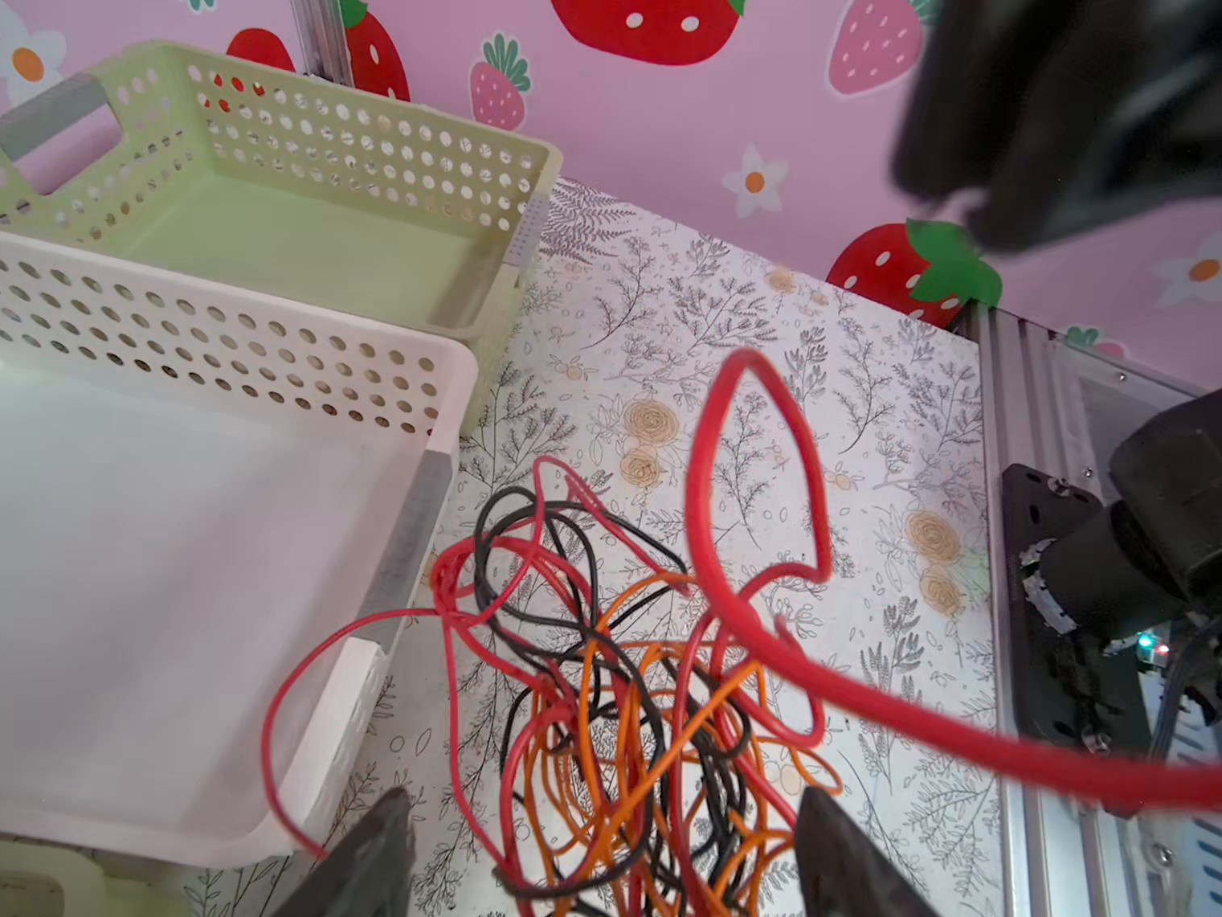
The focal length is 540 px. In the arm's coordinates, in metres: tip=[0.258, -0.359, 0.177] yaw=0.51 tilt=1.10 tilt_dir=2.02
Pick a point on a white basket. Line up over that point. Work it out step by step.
White basket: at (157, 456)
Going straight down, the gripper lands at: (559, 882)
Gap right in the image ≈ -0.227 m
Gap up in the image ≈ 0.183 m
Image right, in the arm's axes = (cos(yaw), sin(yaw)) = (cos(0.51), sin(0.51)) = (0.873, 0.488)
Image up, in the arm's axes = (-sin(yaw), cos(yaw)) = (-0.488, 0.873)
Move = gap right * image right + gap up * image up = -0.227 * (0.873, 0.488) + 0.183 * (-0.488, 0.873) = (-0.287, 0.049) m
Goal = tip + move = (0.258, -0.359) + (-0.287, 0.049) = (-0.029, -0.310) m
Length of the move = sqrt((-0.287)^2 + 0.049^2) = 0.291 m
Lined up already (within 0.02 m)? 0.291 >= 0.02, so no
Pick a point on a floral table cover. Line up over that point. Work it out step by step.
Floral table cover: at (643, 299)
Going straight down, the gripper lands at: (559, 882)
Gap right in the image ≈ 0.054 m
Gap up in the image ≈ 0.378 m
Image right, in the arm's axes = (cos(yaw), sin(yaw)) = (cos(0.51), sin(0.51)) = (0.873, 0.488)
Image up, in the arm's axes = (-sin(yaw), cos(yaw)) = (-0.488, 0.873)
Move = gap right * image right + gap up * image up = 0.054 * (0.873, 0.488) + 0.378 * (-0.488, 0.873) = (-0.137, 0.356) m
Goal = tip + move = (0.258, -0.359) + (-0.137, 0.356) = (0.121, -0.003) m
Length of the move = sqrt((-0.137)^2 + 0.356^2) = 0.381 m
Lined up already (within 0.02 m)? 0.381 >= 0.02, so no
